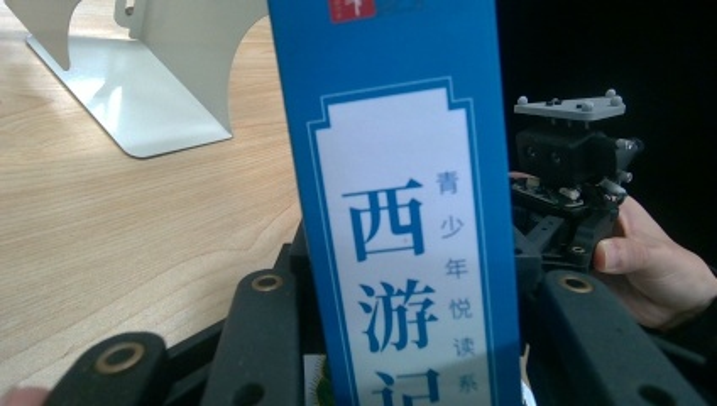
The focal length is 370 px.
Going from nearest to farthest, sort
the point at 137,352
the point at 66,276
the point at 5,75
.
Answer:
the point at 137,352 → the point at 66,276 → the point at 5,75

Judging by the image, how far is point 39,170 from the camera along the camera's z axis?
206 millimetres

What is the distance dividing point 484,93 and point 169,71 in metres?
0.34

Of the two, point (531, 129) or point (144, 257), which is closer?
point (144, 257)

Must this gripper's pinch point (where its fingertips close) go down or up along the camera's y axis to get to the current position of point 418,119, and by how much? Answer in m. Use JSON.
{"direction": "up", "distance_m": 0.021}

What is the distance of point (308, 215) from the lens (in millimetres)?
65

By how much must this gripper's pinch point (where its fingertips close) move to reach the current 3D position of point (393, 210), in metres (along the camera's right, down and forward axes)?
(-0.004, -0.006, -0.050)

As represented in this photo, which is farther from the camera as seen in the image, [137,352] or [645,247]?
[645,247]

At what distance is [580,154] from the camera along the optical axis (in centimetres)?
21.0

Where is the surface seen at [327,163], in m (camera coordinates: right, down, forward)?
(-0.006, -0.007, 0.063)

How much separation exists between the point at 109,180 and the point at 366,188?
22.4 centimetres

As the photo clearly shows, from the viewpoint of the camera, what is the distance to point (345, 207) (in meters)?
0.06

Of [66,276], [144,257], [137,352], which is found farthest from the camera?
[144,257]

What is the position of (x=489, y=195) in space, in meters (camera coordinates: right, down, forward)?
(0.022, -0.001, 0.062)

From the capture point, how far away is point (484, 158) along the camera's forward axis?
61 mm

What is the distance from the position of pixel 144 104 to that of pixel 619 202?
33.6cm

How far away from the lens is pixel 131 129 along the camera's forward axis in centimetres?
25.7

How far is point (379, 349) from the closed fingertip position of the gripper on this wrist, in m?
0.05

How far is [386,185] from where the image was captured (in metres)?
0.06

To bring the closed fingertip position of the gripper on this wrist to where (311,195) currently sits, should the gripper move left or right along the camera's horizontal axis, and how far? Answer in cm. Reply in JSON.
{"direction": "left", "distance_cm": 1.8}

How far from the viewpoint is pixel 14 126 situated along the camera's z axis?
216 mm

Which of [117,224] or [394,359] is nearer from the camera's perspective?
[394,359]

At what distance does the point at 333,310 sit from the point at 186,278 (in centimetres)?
17.0

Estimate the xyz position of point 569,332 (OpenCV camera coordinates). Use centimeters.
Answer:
(3.5, 2.2, 6.1)

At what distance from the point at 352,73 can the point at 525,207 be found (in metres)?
0.21

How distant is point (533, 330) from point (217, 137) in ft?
0.92

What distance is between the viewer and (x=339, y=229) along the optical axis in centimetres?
6.6
